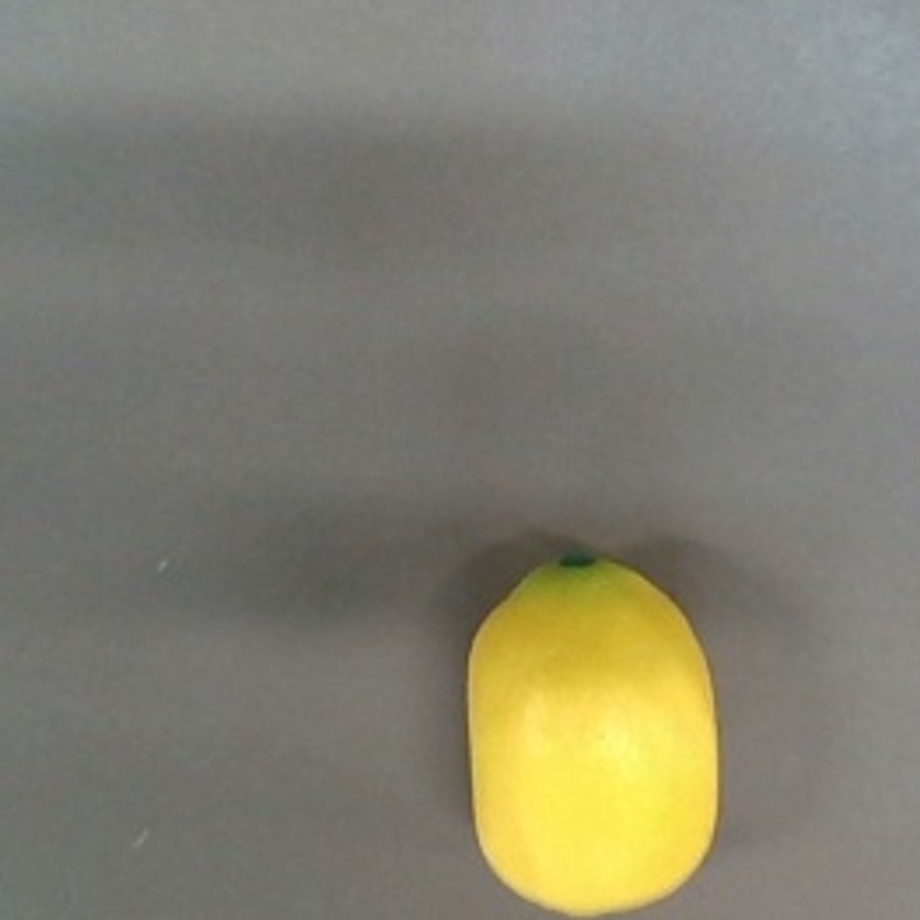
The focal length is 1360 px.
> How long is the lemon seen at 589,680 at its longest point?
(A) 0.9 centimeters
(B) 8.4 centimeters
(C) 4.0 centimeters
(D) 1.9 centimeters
(B)
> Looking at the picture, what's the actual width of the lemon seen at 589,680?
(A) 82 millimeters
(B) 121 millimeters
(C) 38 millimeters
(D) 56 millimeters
(D)
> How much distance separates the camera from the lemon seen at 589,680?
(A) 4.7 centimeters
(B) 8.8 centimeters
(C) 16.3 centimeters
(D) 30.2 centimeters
(D)
